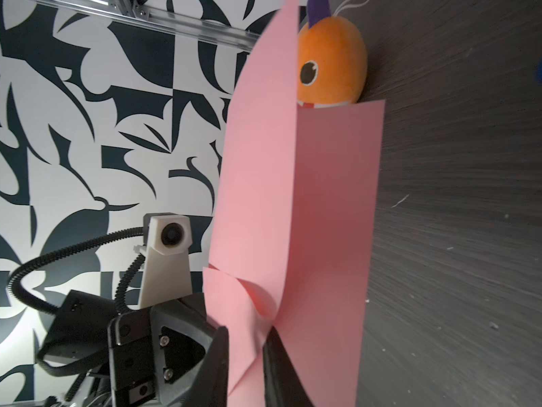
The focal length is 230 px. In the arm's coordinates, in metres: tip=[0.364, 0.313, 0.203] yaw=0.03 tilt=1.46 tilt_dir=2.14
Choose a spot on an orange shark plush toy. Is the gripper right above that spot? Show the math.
Orange shark plush toy: pixel (332, 53)
Going straight down, the gripper lands at: (249, 335)
Gap right in the image ≈ 0.000 m
Gap up in the image ≈ 0.254 m
Image right, in the arm's axes = (cos(yaw), sin(yaw)) = (cos(0.03), sin(0.03)) = (1.000, 0.030)
Image up, in the arm's axes = (-sin(yaw), cos(yaw)) = (-0.030, 1.000)
Move = gap right × image right + gap up × image up = 0.000 × (1.000, 0.030) + 0.254 × (-0.030, 1.000) = (-0.008, 0.254) m
New position = tip + move = (0.364, 0.313) + (-0.008, 0.254) = (0.356, 0.567) m
Length of the move = √((-0.008)² + 0.254²) = 0.254 m
Lined up (within 0.02 m)? 0.254 ≥ 0.02, so no
